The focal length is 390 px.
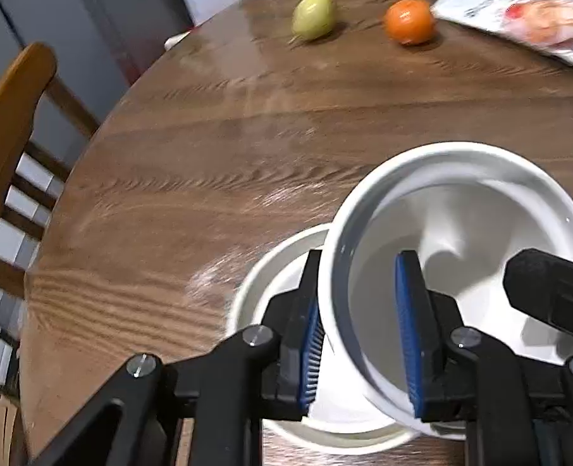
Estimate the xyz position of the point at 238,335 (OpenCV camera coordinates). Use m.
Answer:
(-0.012, 0.024, 0.089)

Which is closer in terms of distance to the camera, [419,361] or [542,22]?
[419,361]

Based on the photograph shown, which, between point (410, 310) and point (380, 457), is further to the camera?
point (380, 457)

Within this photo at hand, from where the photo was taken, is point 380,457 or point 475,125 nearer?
point 380,457

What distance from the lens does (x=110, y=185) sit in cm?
43.9

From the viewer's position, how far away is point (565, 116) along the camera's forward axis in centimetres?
28.9

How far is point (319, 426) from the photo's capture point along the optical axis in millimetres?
189

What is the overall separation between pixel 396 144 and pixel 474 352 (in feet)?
0.965

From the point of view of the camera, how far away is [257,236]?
33.5 cm

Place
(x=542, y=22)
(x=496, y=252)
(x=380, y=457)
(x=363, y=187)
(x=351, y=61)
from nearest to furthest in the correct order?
1. (x=363, y=187)
2. (x=496, y=252)
3. (x=380, y=457)
4. (x=542, y=22)
5. (x=351, y=61)

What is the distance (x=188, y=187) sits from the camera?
39.2 centimetres

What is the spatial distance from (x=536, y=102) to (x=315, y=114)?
232 mm

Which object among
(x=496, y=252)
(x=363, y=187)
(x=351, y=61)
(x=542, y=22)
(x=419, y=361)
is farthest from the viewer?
(x=351, y=61)

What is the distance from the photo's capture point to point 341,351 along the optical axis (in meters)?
0.089

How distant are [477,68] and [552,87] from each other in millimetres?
88

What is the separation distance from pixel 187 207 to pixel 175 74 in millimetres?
266

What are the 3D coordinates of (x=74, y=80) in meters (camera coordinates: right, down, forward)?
(-0.802, -0.495, 1.188)

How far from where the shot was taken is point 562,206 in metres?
0.097

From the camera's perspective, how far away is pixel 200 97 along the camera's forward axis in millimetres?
473

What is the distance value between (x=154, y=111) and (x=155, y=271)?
0.820 feet

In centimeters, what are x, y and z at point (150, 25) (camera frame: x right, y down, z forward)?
(-53.2, -71.2, 120.7)

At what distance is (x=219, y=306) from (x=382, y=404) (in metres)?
0.241

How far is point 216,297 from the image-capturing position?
1.039 ft
